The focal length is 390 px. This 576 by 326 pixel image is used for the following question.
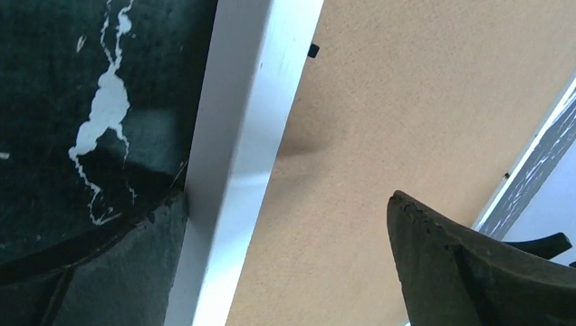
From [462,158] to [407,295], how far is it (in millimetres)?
190

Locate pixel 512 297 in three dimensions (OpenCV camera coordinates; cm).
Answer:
(3.8, 2.3, 6.6)

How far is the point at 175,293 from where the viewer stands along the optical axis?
0.162m

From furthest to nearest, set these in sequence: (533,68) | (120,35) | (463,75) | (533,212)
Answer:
(533,212) > (533,68) > (463,75) > (120,35)

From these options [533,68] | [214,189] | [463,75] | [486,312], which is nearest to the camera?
[486,312]

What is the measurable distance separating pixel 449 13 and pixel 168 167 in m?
0.137

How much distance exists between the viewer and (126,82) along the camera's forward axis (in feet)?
0.371

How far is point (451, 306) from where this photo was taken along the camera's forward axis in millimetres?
91

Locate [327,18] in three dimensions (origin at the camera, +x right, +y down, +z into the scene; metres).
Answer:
(0.013, -0.047, 0.126)

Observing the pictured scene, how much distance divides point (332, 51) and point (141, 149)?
74mm

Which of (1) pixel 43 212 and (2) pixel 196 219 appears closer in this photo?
(1) pixel 43 212

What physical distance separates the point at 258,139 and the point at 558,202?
777mm

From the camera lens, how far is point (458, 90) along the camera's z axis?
218mm

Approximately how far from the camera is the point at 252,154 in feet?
0.414

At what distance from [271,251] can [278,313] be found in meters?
0.064

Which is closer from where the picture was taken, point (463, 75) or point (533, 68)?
point (463, 75)

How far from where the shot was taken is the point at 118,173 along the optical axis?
12.9cm

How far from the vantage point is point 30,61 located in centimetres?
9.5

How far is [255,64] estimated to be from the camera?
0.352 ft

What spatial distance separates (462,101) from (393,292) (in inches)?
8.40

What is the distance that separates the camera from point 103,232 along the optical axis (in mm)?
98

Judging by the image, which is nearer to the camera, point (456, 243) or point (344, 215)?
point (456, 243)

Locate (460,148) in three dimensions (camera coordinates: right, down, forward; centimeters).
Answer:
(12.0, -1.0, 27.0)
